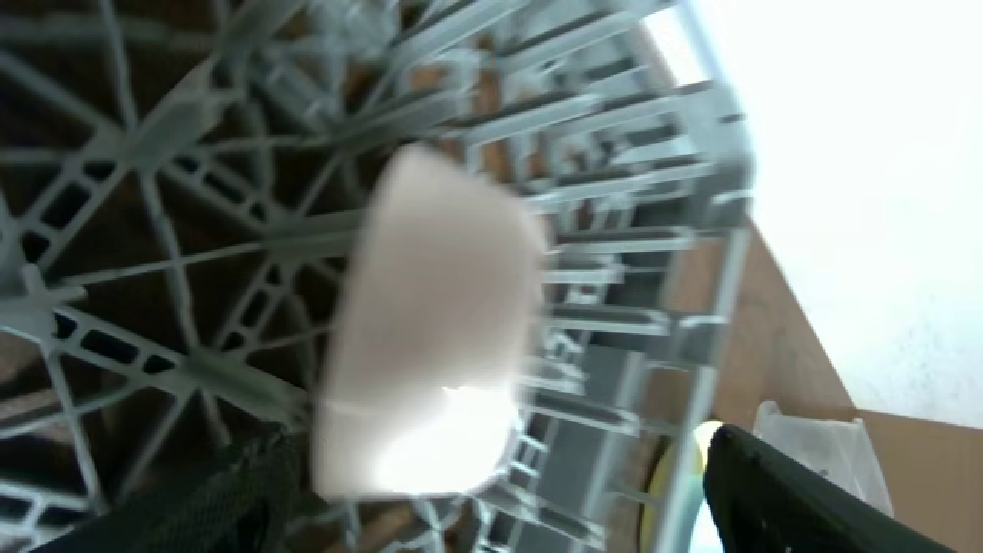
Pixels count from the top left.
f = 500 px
- the grey dish rack near (186, 123) horizontal offset from tool tip: Left by 4.2 inches
- in-hand camera vertical offset from the gripper's centerline to the grey dish rack near (186, 123): Up by 1.7 inches
- gripper advance to level with the grey dish rack near (186, 123): 4.2 inches
